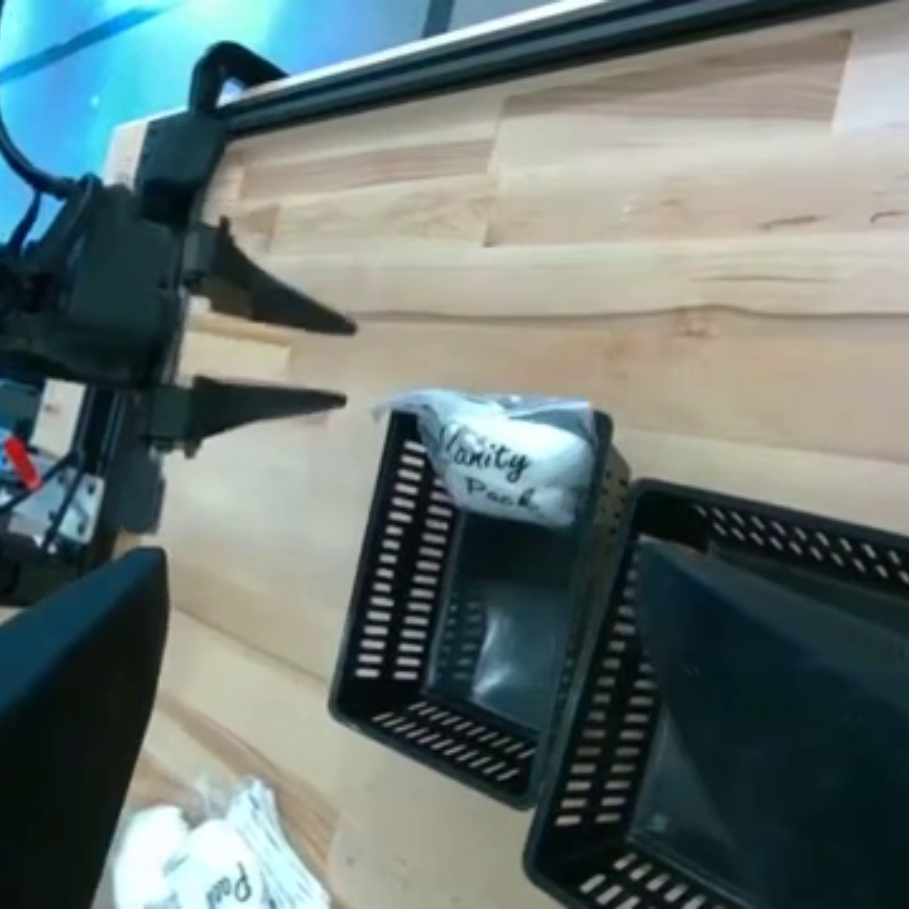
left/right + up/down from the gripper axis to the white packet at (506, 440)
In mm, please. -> 53 mm to the right, 54 mm down
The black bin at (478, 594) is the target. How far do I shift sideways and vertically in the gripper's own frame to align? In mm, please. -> 55 mm to the right, 150 mm down
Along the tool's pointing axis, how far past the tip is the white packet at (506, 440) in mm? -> 208 mm
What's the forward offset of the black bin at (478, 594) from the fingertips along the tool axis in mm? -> 254 mm
